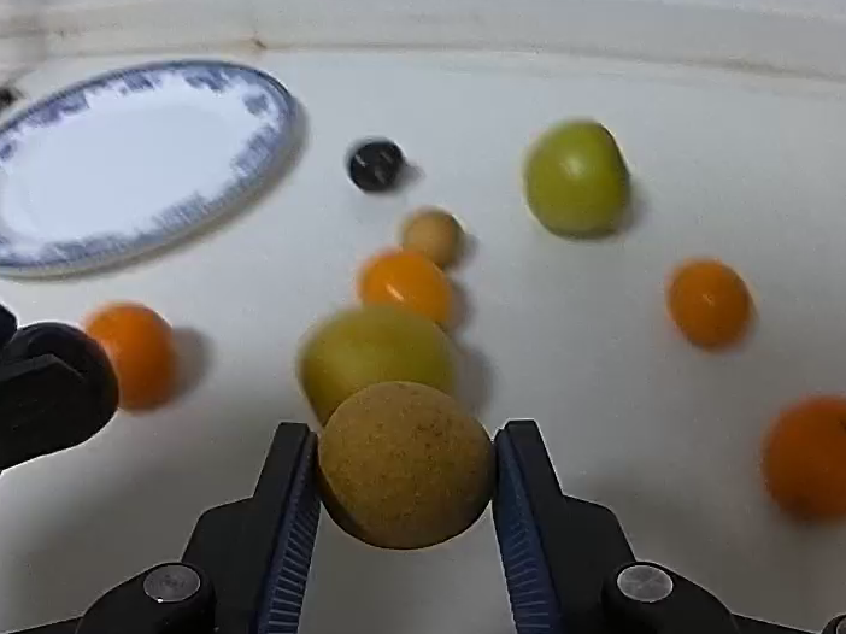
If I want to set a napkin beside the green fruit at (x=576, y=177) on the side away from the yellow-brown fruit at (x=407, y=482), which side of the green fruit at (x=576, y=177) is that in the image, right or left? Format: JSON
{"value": "right"}
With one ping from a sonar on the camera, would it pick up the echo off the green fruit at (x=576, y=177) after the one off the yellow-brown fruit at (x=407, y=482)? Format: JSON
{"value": "yes"}
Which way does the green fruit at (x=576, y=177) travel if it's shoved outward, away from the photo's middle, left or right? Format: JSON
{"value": "right"}
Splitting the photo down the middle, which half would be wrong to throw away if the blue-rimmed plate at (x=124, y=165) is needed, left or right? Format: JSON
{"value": "left"}
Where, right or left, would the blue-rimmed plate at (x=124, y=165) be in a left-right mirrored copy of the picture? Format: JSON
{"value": "right"}
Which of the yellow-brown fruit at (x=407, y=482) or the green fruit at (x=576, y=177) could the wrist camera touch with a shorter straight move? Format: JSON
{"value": "the yellow-brown fruit"}
